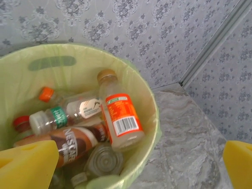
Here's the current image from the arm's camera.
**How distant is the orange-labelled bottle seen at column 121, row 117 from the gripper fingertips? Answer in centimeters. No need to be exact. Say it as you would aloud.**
eighteen centimetres

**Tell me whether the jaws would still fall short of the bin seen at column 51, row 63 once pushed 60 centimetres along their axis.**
nope

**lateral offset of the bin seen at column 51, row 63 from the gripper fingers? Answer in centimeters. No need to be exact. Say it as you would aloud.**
seventeen centimetres left

